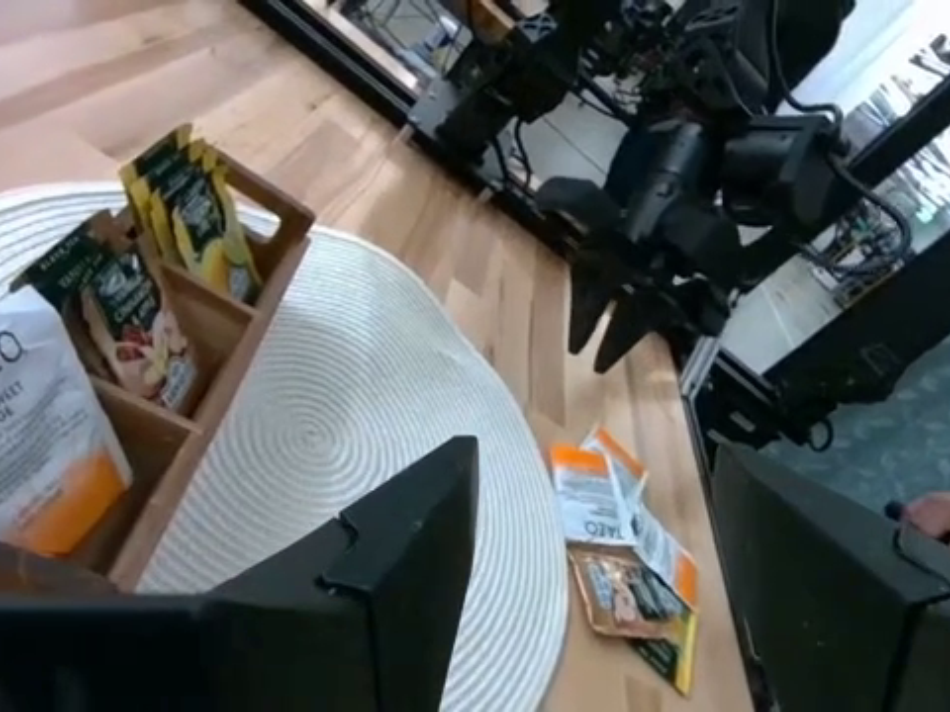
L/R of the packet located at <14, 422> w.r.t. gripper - Left.
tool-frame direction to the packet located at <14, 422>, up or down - Down.
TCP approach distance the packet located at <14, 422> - 7.5 cm.
